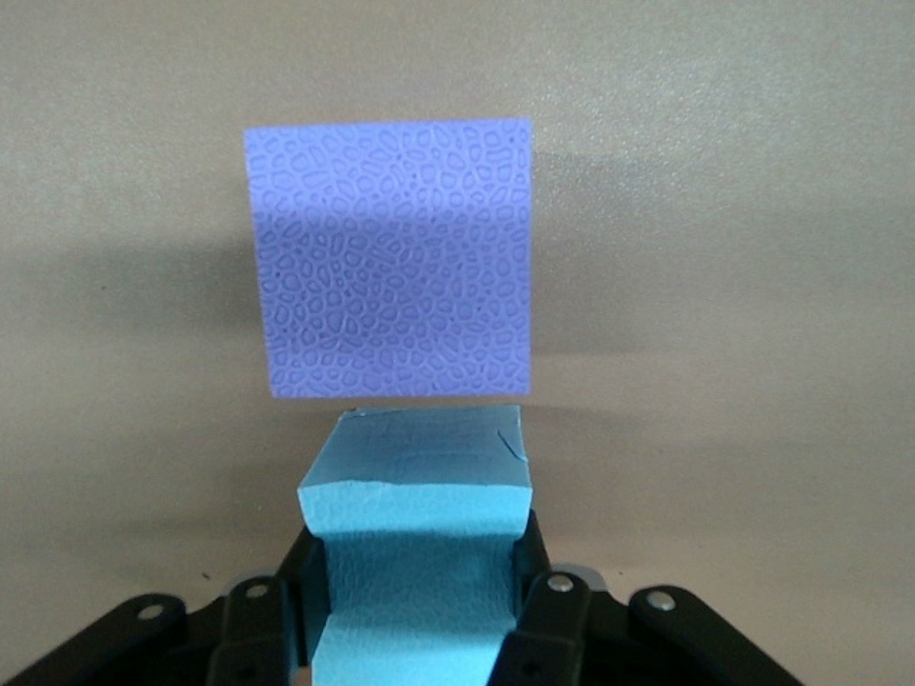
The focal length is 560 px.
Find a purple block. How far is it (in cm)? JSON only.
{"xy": [392, 227], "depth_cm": 11.5}
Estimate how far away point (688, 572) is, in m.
0.20
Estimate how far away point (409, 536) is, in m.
0.14
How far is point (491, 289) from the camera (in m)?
0.12
